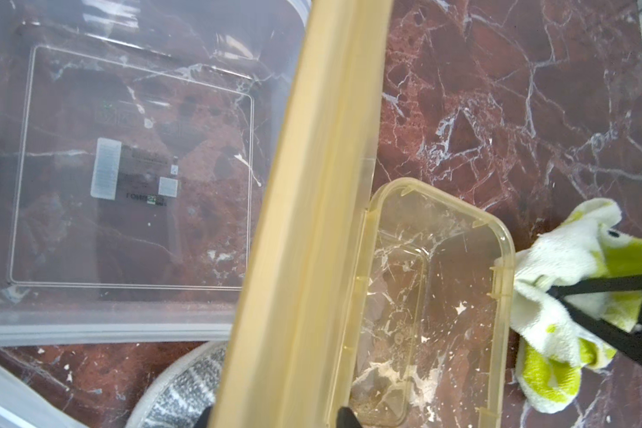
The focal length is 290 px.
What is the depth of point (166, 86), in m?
0.196
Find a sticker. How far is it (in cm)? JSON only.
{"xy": [108, 153], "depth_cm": 18.1}
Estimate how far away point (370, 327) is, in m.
0.234
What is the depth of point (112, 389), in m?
0.172
